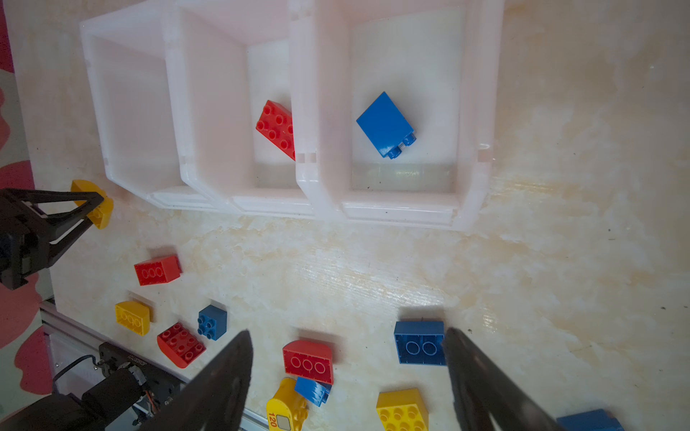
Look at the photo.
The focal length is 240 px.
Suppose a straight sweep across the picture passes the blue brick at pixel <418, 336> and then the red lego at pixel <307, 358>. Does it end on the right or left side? Left.
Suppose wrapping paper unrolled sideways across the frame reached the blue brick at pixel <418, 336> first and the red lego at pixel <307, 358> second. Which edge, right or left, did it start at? Right.
